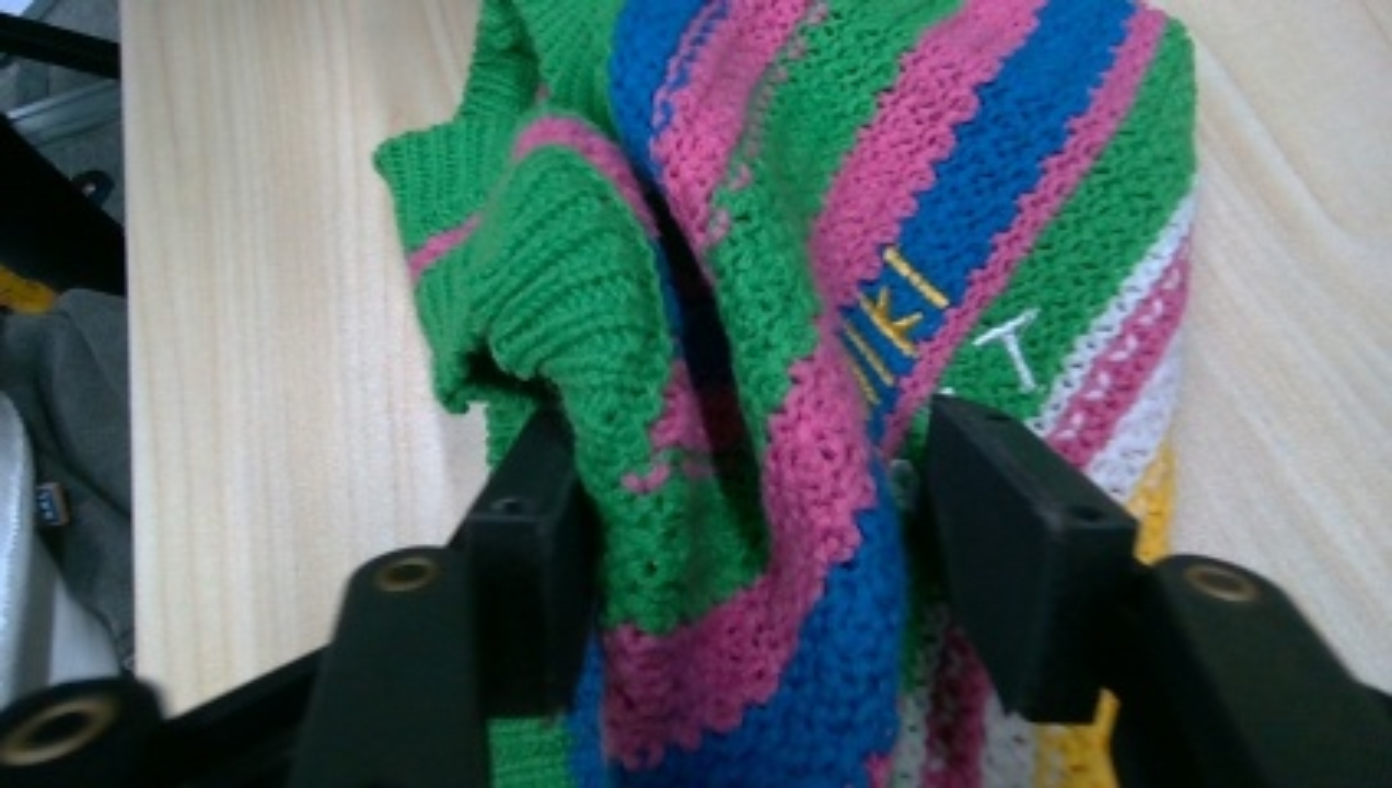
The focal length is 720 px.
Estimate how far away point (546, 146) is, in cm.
9.7
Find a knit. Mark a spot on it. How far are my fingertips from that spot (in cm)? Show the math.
Where the fingertips would meet: at (751, 435), depth ~ 11.2 cm
Knit: at (776, 215), depth ~ 8.9 cm
Forward = object depth - fingertip depth = 8.9 - 11.2 = -2.3 cm
Right of the fingertips ~ 0.1 cm
Down from the fingertips ~ -2.9 cm
Distance = sqrt(forward**2 + right**2 + down**2) = sqrt((-2.3)**2 + 0.1**2 + (-2.9)**2) = 3.7 cm
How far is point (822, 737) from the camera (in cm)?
7.4
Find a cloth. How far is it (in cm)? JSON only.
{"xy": [64, 379], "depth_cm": 27.0}
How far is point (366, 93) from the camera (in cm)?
17.1
